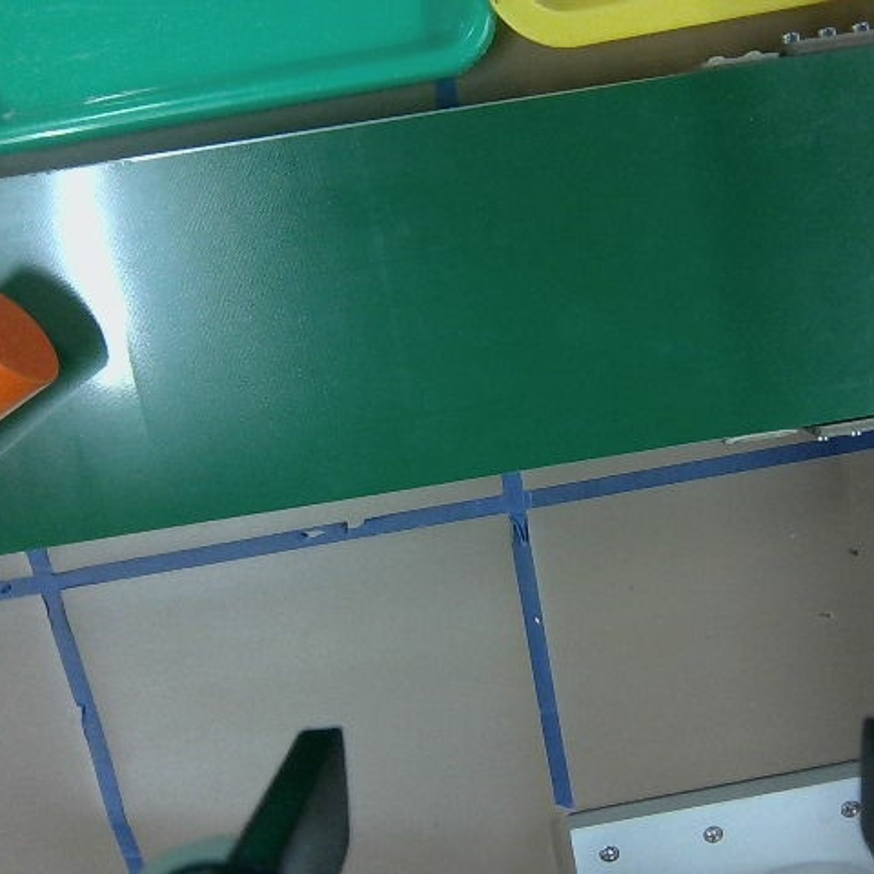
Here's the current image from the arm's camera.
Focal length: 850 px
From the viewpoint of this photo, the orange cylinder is 318 millimeters away.
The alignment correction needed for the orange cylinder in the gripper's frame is 212 millimeters left and 69 millimeters up.
